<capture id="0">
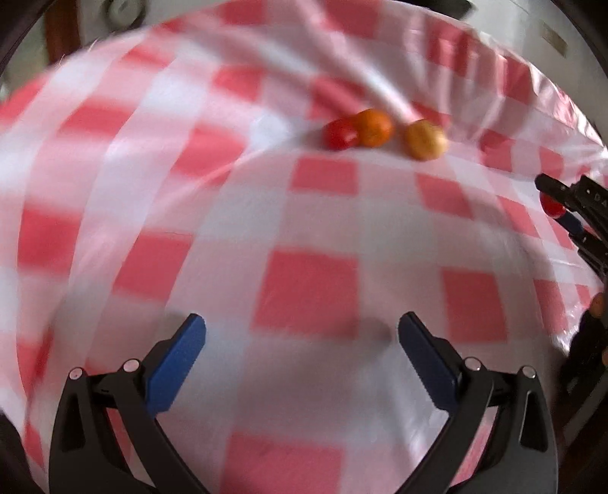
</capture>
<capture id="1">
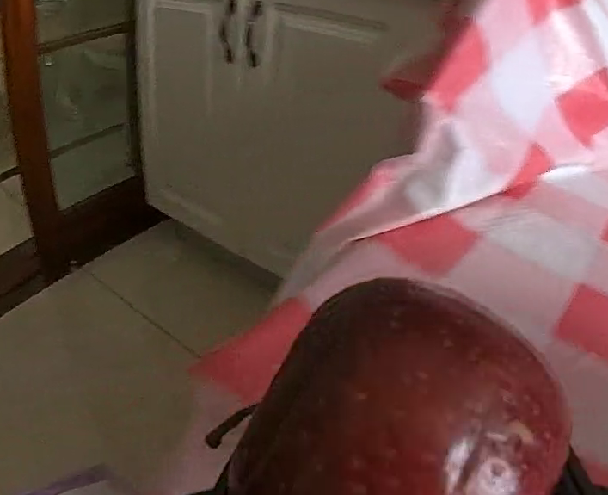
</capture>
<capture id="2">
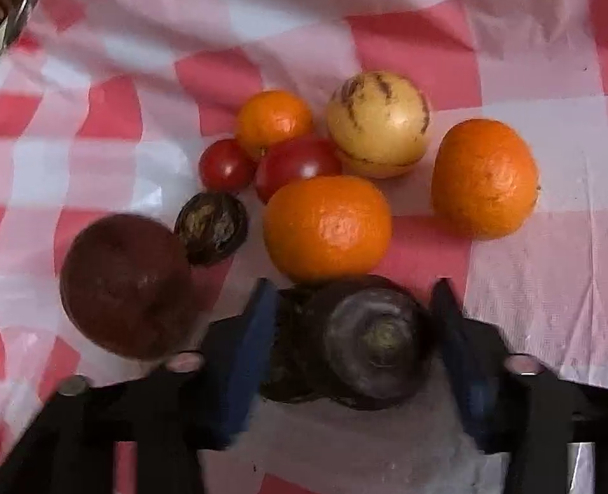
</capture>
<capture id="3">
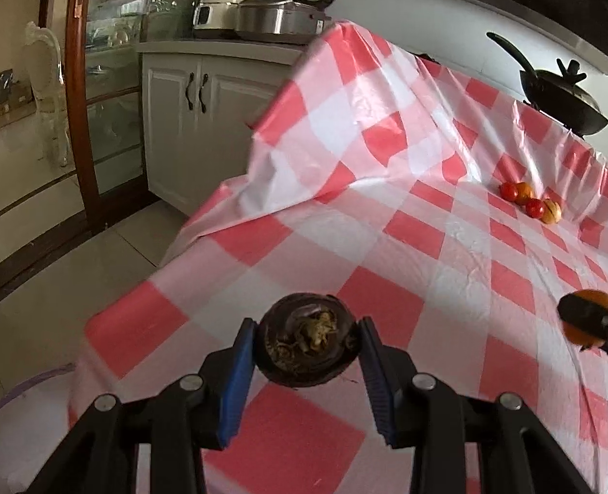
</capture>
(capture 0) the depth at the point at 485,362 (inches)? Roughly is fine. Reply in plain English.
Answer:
It's 4 inches away.
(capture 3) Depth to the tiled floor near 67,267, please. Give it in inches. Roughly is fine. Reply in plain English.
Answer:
Estimated at 38 inches.
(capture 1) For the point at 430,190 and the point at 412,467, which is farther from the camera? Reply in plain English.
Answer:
The point at 430,190, it's more distant.
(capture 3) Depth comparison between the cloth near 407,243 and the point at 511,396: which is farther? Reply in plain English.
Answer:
It would be the cloth near 407,243.
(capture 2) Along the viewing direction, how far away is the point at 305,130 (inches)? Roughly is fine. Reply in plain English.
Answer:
Estimated at 7 inches.
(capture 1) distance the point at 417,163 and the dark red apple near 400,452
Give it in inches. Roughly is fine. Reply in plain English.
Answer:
Roughly 9 inches in a straight line.
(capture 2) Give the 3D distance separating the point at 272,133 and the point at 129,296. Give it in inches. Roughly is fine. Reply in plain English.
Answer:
Best guess: 4 inches.
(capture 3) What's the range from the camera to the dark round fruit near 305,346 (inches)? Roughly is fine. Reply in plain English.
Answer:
Its depth is about 4 inches.
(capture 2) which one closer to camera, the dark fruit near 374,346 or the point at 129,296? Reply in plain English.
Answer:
the dark fruit near 374,346
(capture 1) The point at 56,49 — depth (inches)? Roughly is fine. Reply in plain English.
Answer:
Approximately 47 inches.
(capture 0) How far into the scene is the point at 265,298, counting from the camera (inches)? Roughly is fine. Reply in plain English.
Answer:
It's roughly 5 inches from the lens.
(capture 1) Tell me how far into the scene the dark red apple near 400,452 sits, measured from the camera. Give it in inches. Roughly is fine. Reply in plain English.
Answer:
Estimated at 3 inches.
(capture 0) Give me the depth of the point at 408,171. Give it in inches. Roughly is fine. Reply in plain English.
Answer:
Roughly 8 inches from the viewpoint.
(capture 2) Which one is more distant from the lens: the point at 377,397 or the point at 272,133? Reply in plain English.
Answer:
The point at 272,133, by depth.
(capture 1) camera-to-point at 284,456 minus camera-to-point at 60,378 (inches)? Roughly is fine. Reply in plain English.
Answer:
Close to -39 inches.
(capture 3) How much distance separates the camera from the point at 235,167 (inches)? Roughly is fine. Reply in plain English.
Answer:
35 inches, roughly.
